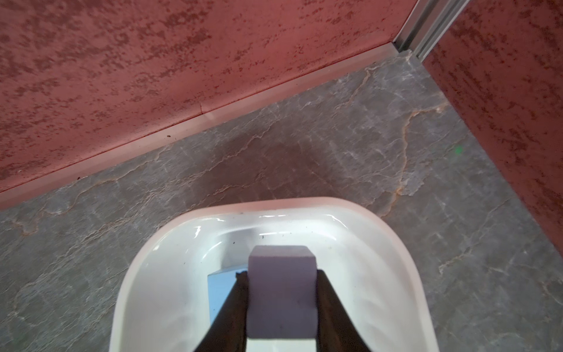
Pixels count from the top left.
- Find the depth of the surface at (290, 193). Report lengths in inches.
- 7.4 in.
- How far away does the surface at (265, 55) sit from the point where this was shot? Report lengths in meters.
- 0.192 m.
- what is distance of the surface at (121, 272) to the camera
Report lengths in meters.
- 0.172 m.
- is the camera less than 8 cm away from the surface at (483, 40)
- No.
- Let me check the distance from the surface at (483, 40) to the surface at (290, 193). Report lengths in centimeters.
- 24.7 cm.
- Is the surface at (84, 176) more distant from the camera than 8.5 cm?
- Yes.
